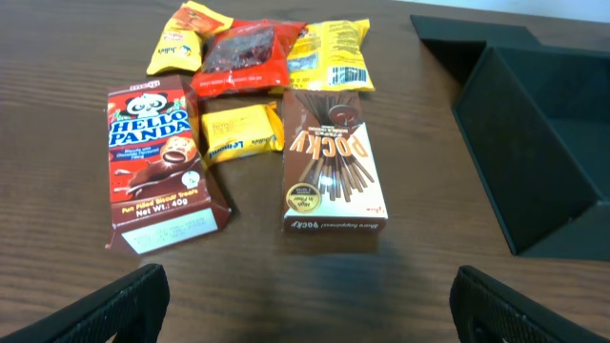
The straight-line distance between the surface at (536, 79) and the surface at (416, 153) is 152 mm.
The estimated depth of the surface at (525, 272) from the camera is 232 mm.
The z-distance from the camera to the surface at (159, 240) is 208 mm.
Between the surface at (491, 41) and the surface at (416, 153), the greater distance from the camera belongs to the surface at (491, 41).
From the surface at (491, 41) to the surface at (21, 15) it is 659 mm.
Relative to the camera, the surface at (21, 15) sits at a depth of 400 mm.
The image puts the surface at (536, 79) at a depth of 316 mm.
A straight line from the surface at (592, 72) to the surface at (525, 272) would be 226 mm long.
